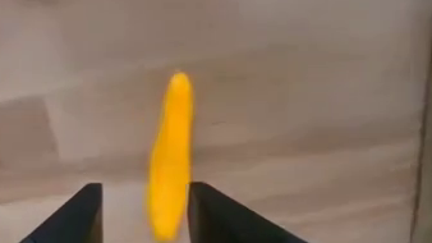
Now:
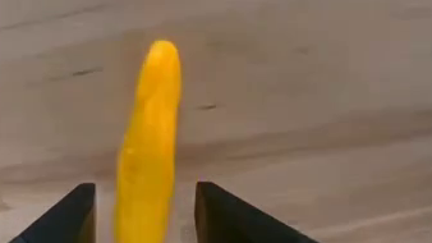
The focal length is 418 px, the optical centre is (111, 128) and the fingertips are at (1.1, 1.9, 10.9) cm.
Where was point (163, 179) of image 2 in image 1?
[182, 172]
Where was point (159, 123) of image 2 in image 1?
[177, 132]
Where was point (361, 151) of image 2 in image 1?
[329, 153]
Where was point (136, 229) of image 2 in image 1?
[162, 208]
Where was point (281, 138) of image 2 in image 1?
[271, 143]
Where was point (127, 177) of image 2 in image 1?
[156, 170]
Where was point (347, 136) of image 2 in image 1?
[318, 142]
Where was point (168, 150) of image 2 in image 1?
[184, 151]
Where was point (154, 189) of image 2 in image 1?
[175, 179]
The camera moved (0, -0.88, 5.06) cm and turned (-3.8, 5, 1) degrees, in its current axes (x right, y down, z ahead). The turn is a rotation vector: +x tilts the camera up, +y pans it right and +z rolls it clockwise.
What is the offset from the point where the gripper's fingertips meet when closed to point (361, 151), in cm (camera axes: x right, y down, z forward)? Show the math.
Match in image 1: (329, 153)
Lens distortion: small
Without the rotation = (329, 153) rotated by (3.8, -5, -1) degrees = (284, 121)
Shift in x = 284 − 361 = -77 px
Pixels from centre = 284 − 111 = 173 px
Depth = (focal length × move right − pixels from centre × move ahead) ÷ shift = (418 × 0 − 173 × 5.06) ÷ (-77) = (0 − 875.38) ÷ (-77) = -875.38 ÷ (-77) = 11.4 cm
Right of the camera = (x − centre x) × depth ÷ focal length = (361 − 111) × 11.4 ÷ 418 = 6.8 cm
Down from the camera = (y − centre y) × depth ÷ focal length = (151 − 128) × 11.4 ÷ 418 = 0.6 cm
Offset = (right, down, depth) − fingertips = (6.8, 0.6, 11.4) − (1.1, 1.9, 10.9) = (5.7, -1.3, 0.5) cm
Would the fingertips close on that exact spot? no
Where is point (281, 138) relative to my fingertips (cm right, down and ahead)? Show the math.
Match in image 1: (271, 143)
Lens distortion: small
Without the rotation = (271, 143) rotated by (3.8, -5, -1) degrees = (230, 113)
Shift in x = 230 − 281 = -51 px
Pixels from centre = 230 − 111 = 119 px
Depth = (focal length × move right − pixels from centre × move ahead) ÷ shift = (418 × 0 − 119 × 5.06) ÷ (-51) = (0 − 602.14) ÷ (-51) = -602.14 ÷ (-51) = 11.8 cm
Right of the camera = (x − centre x) × depth ÷ focal length = (281 − 111) × 11.8 ÷ 418 = 4.8 cm
Down from the camera = (y − centre y) × depth ÷ focal length = (138 − 128) × 11.8 ÷ 418 = 0.3 cm
Offset = (right, down, depth) − fingertips = (4.8, 0.3, 11.8) − (1.1, 1.9, 10.9) = (3.7, -1.6, 0.9) cm
Would the fingertips close on that exact spot? maybe
